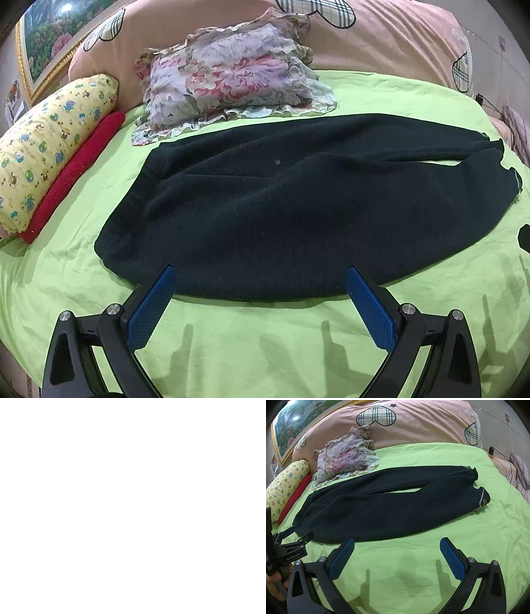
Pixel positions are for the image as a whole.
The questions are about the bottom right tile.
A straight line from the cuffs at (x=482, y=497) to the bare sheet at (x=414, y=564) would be 20.6 centimetres long.
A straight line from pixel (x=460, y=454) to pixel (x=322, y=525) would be 62.1 centimetres long.
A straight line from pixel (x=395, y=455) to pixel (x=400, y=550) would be 42.9 centimetres long.
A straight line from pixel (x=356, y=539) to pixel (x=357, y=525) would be 3.9 centimetres long.
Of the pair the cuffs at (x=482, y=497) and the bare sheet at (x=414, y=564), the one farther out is the cuffs.
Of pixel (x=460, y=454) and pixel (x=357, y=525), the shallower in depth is pixel (x=357, y=525).
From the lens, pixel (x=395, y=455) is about 44.2 centimetres away.
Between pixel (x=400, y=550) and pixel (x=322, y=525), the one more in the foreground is pixel (x=400, y=550).
